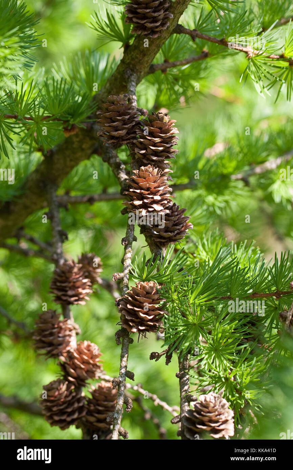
Any idea how far point [292, 393] is from the thin twig @ [123, 333] in cm? Digits only.

9.5

What's the z-distance of the thin twig @ [123, 333] from the camera in cm? Digits only.

32.9

Determine the distance from the pine cone @ [155, 141] to point [118, 108]. Measure in cm. Digits only.

3.4

Between point [58, 393] and point [292, 393], which is further from where the shot was taken?

point [58, 393]

Give the 3D distance separating point [110, 119] and point [58, 393]. Measure in cm. Digits only.

17.9

